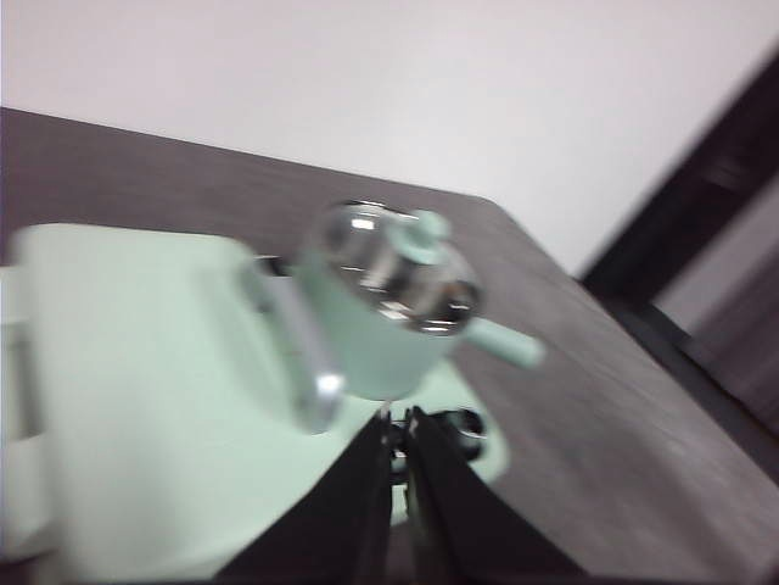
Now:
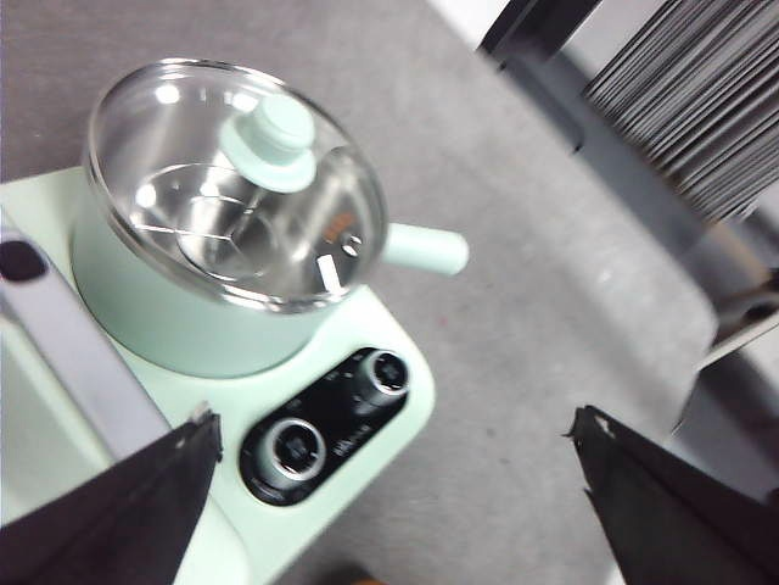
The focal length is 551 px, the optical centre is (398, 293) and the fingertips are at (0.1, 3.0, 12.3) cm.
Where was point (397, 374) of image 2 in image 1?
[476, 425]
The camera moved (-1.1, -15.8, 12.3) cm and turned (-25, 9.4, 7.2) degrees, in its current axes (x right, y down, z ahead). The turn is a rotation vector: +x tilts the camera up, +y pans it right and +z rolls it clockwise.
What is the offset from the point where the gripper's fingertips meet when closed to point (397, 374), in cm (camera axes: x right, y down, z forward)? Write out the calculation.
Match in image 1: (476, 425)
Lens distortion: small
Corrected for the turn = (476, 425) rotated by (25, -9.4, -7.2) degrees = (384, 176)
Disparity in y = 176 - 374 = -198 px
Pixels from centre = 176 - 293 = -117 px
Depth = (focal length * move down - pixels from centre * move ahead) / disparity = (551 * (-15.8) - (-117) * 12.3) / (-198) = (-8705.8 - (-1439.1)) / (-198) = -7266.7 / (-198) = 36.7 cm
Right of the camera = (x - centre x) * depth / focal length = (397 - 398) * 36.7 / 551 = -0.1 cm
Down from the camera = (y - centre y) * depth / focal length = (374 - 293) * 36.7 / 551 = 5.4 cm
Offset = (right, down, depth) - fingertips = (-0.1, 5.4, 36.7) - (0.1, 3.0, 12.3) = (-0.2, 2.4, 24.4) cm
If I closed now, would that point be between the fingertips? no
